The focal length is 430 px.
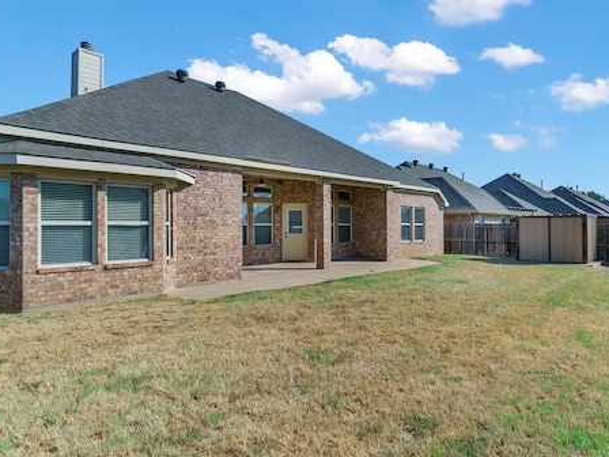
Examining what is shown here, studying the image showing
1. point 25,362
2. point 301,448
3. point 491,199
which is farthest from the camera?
point 491,199

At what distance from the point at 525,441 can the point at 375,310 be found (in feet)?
16.5

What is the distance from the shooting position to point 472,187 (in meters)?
32.1

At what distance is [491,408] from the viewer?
12.7 feet

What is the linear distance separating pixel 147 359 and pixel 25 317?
392cm

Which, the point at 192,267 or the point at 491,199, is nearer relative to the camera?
the point at 192,267

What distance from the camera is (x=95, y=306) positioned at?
355 inches

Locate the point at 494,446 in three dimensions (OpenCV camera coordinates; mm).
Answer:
(1460, 1673, 3232)

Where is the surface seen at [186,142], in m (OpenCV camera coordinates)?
(-3.17, -2.36, 12.02)

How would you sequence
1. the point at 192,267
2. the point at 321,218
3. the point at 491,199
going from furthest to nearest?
the point at 491,199
the point at 321,218
the point at 192,267

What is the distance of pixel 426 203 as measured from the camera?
21967 millimetres

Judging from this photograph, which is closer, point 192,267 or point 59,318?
point 59,318

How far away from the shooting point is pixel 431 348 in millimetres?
5752

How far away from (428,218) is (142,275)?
15.9 metres

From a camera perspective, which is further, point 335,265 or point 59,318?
point 335,265

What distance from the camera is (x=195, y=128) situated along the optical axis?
1315 cm

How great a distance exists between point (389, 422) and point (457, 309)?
5077 mm

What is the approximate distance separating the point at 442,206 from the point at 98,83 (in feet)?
57.6

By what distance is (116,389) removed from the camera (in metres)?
4.62

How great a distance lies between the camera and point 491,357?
535cm

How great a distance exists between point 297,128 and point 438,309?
11.9 m

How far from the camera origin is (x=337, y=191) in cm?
1944

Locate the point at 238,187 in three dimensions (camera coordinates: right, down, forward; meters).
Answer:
(-1.90, -1.22, 12.82)
